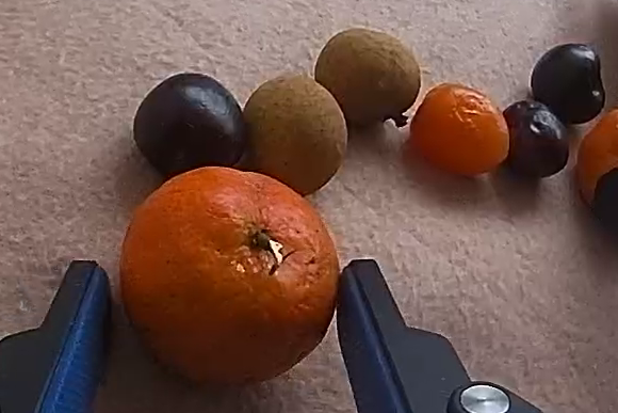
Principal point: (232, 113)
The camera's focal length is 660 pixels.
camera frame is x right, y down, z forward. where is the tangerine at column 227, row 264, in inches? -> (0.0, 1.0, 4.1)
